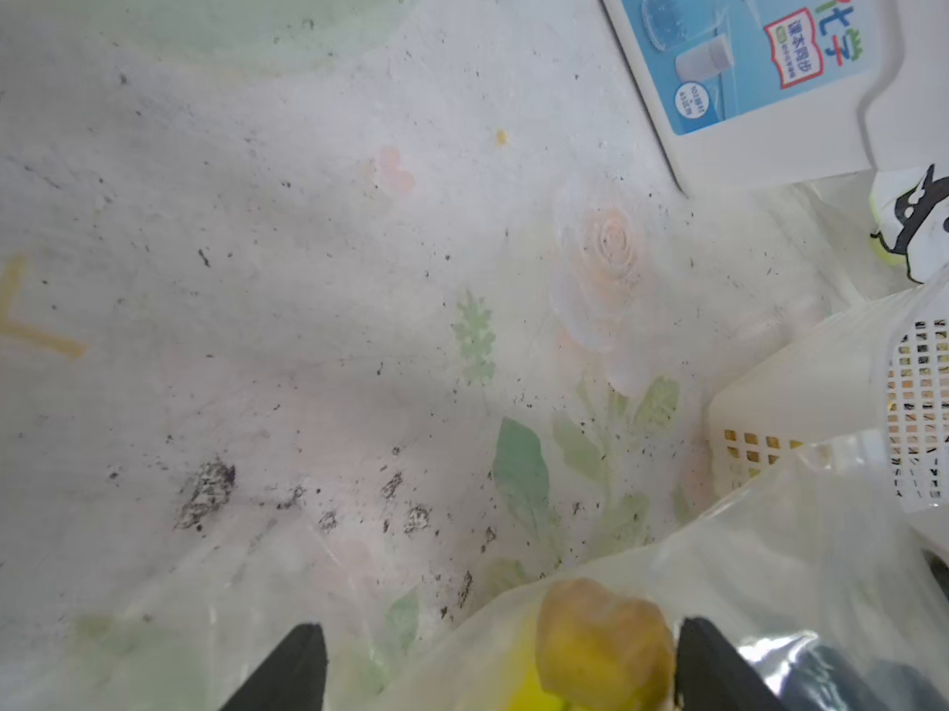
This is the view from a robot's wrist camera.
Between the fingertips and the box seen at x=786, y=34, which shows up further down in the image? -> The fingertips.
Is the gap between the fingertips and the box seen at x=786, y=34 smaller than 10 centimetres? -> No.
